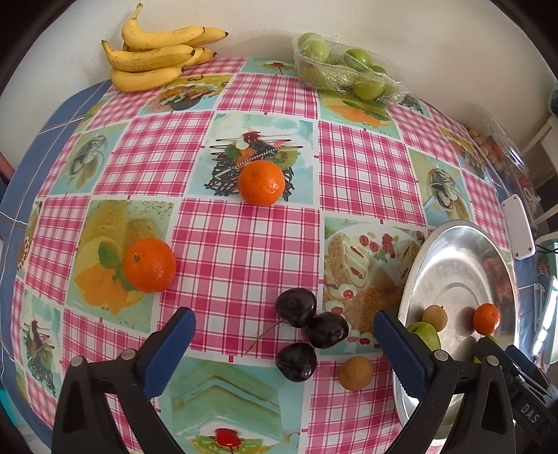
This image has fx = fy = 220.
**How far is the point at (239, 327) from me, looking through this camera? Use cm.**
14.5 cm.

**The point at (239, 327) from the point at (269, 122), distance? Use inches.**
8.2 in.

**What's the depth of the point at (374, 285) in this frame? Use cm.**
16.6 cm.

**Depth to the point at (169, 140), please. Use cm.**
19.1 cm.

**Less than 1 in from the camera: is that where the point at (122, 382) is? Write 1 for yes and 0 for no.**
0

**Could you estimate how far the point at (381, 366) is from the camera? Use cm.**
14.3 cm.

